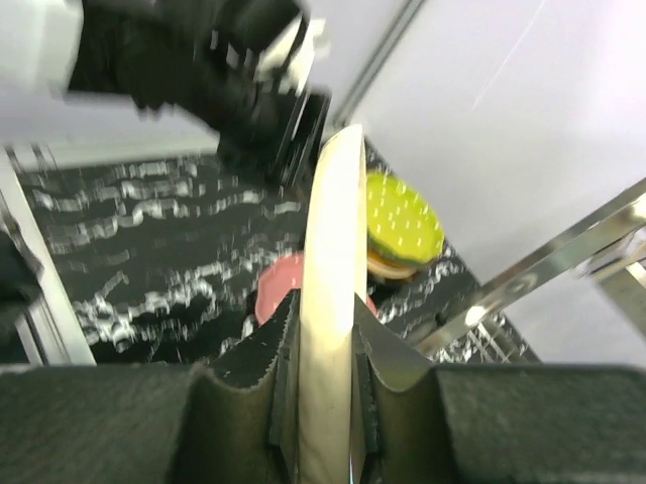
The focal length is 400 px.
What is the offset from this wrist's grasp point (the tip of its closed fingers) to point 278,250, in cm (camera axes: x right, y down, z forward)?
(-7.6, -1.3, 48.4)

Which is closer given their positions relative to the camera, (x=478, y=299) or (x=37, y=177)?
(x=478, y=299)

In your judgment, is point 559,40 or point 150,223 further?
point 559,40

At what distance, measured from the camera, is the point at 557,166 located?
0.69m

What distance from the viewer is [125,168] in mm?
585

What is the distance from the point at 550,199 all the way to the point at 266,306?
53.8 cm

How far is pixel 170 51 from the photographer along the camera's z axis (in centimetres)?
22.7

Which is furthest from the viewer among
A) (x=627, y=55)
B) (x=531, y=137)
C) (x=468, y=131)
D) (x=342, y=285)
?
(x=468, y=131)

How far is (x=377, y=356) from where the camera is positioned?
8.3 cm

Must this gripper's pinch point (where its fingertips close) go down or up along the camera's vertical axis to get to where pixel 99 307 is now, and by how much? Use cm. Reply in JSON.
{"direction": "down", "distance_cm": 5.1}

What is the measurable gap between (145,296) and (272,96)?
0.985 ft

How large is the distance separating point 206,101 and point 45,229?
334 millimetres

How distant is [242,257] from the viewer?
592 millimetres

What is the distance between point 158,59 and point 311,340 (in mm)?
202

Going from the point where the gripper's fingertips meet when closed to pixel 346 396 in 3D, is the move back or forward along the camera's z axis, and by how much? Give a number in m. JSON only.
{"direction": "back", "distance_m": 0.052}

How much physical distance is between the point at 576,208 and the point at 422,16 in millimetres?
476

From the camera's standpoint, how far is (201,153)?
2.216 feet

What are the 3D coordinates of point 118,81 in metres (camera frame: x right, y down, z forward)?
(-0.117, -0.093, 0.219)

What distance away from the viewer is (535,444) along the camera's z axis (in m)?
0.03

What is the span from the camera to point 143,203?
22.26 inches

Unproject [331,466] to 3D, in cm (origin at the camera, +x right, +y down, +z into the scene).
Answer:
(0.1, 5.4, 9.6)

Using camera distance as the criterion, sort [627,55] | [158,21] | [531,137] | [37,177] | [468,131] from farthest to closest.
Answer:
[468,131], [531,137], [627,55], [37,177], [158,21]

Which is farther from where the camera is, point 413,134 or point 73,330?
point 413,134

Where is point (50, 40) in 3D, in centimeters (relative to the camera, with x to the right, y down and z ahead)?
(-12.9, -9.6, 18.3)

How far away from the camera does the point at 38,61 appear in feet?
0.61

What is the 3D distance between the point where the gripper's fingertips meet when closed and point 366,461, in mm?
86

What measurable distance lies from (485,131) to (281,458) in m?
0.80
